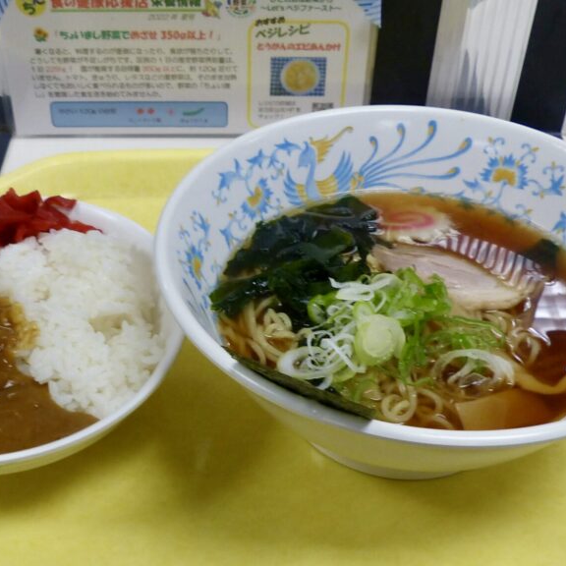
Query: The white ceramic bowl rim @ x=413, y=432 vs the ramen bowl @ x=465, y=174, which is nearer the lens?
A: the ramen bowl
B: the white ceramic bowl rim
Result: B
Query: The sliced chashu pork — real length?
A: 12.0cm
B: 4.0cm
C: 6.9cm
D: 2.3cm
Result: C
